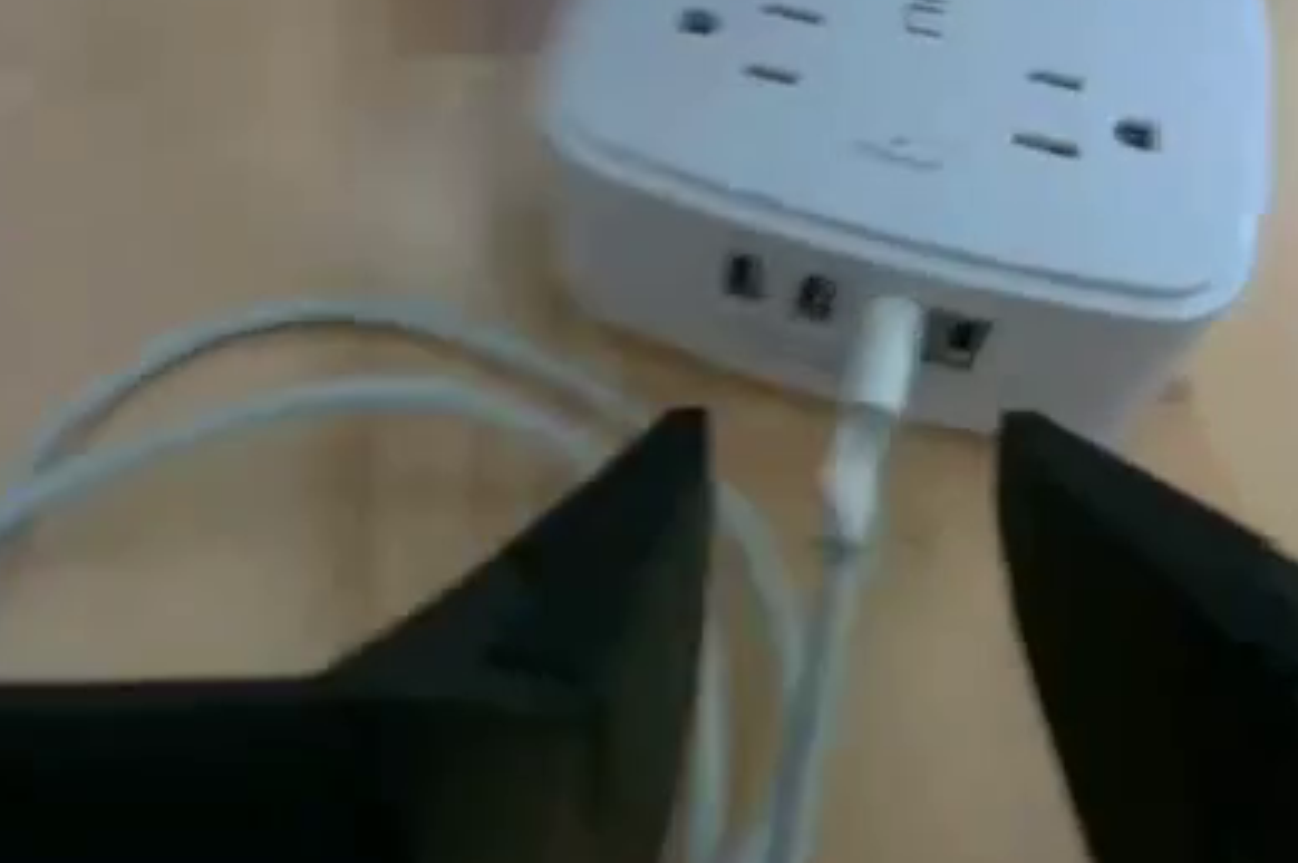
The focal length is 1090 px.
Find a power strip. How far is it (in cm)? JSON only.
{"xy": [904, 95], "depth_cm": 14.3}
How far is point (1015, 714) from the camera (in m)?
0.143
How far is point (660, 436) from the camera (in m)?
0.097
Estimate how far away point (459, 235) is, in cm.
17.7
